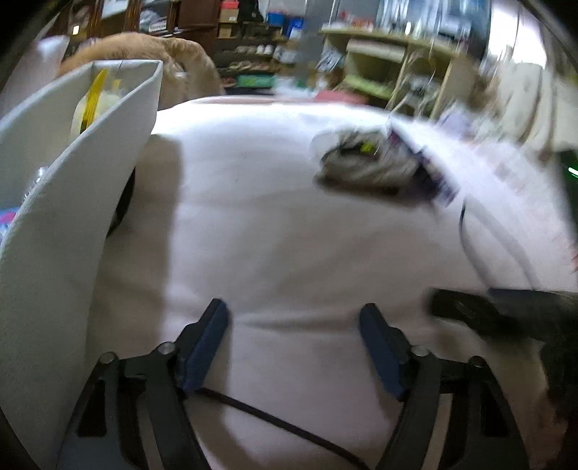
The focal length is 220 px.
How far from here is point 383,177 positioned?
0.164m

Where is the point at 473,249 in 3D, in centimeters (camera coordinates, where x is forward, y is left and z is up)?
(18.0, -19.2, -0.3)

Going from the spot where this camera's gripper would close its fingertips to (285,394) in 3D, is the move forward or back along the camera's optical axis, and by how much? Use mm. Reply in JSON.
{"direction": "back", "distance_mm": 43}

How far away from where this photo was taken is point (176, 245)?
123mm

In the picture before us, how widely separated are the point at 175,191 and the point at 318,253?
11.5cm

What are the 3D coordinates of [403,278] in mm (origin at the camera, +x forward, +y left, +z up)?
(139, -77, -22)

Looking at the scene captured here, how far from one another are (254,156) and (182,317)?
15.6 centimetres

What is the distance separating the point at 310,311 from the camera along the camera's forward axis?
11.6 centimetres

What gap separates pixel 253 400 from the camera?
8.3 cm

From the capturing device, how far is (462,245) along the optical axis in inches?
7.02

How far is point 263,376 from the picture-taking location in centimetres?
9.1

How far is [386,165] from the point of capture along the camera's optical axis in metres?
0.163

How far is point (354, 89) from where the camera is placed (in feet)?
3.410

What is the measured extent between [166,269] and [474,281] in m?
0.242

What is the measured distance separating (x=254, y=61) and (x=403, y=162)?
2222 millimetres

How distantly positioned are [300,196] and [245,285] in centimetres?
8.6

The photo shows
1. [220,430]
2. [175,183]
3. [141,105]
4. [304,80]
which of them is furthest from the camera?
[304,80]

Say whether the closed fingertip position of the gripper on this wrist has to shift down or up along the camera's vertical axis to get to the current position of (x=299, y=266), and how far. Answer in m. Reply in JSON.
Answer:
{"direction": "up", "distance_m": 0.023}

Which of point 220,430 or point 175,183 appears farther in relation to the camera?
point 175,183

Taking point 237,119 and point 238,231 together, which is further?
point 237,119

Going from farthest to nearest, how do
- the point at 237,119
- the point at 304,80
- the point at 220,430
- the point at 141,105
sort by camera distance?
the point at 304,80
the point at 237,119
the point at 141,105
the point at 220,430

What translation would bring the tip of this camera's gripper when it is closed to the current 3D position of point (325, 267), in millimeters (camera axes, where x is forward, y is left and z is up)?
(3, -20, 22)

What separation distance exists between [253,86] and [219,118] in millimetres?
1977

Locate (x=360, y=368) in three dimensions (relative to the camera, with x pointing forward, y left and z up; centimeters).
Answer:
(10.0, -3.5, -6.4)

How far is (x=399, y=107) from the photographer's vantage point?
2.727 feet

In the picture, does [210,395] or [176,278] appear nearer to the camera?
[210,395]

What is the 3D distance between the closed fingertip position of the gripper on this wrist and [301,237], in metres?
0.043
